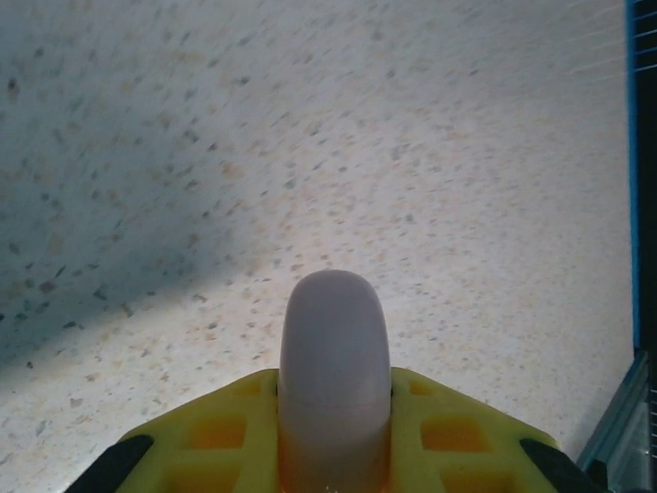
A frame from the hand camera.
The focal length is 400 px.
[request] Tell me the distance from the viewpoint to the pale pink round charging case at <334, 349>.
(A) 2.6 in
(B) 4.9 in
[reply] (A) 2.6 in
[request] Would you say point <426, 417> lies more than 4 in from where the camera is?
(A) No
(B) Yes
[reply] (A) No
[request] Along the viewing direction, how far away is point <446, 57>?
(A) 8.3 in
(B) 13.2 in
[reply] (A) 8.3 in
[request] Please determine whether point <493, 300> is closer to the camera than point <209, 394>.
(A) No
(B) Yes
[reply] (A) No
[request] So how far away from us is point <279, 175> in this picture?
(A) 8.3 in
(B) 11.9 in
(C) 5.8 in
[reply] (C) 5.8 in
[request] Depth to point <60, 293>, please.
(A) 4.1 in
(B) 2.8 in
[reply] (A) 4.1 in
